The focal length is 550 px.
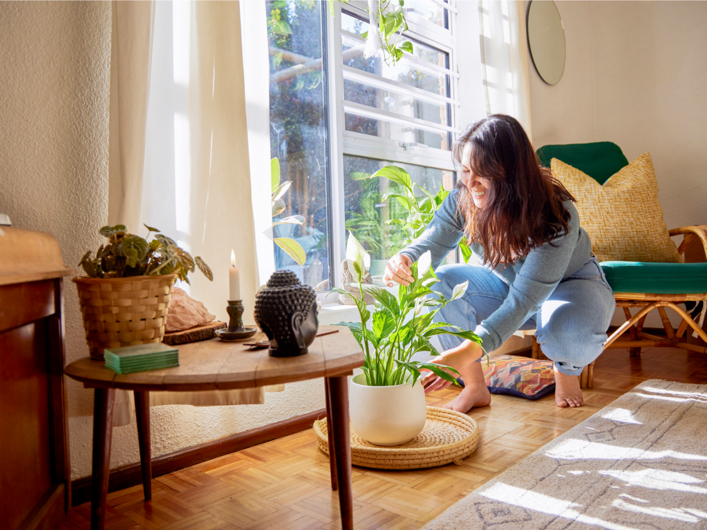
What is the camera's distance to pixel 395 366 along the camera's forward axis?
159 cm

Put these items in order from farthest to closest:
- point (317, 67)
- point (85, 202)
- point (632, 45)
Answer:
point (632, 45)
point (317, 67)
point (85, 202)

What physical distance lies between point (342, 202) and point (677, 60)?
2.45 metres

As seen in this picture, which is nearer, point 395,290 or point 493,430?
point 493,430

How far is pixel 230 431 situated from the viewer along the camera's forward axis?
1.49 metres

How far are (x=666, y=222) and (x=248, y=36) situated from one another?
2831mm

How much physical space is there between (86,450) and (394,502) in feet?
2.25

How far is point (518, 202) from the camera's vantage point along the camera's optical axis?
1605mm

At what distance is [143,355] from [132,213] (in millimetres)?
494

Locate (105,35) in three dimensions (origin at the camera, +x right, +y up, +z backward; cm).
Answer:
(-57, 53, -124)

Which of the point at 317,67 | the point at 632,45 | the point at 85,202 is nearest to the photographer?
the point at 85,202

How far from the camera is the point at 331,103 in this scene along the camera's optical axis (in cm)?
205

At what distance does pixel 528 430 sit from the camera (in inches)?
63.1

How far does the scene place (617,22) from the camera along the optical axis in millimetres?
3433

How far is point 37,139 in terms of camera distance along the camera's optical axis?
1.13m

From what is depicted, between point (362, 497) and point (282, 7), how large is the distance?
62.8 inches

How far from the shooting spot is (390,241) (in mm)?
2359

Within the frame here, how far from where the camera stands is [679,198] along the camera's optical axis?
3.23m

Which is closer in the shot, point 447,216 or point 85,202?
point 85,202

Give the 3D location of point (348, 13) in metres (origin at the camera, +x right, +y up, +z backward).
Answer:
(-0.02, 0.99, -2.14)

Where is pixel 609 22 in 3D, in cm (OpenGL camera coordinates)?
(160, 151, -346)

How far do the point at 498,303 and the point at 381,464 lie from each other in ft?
2.56

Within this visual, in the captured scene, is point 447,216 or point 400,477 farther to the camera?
point 447,216
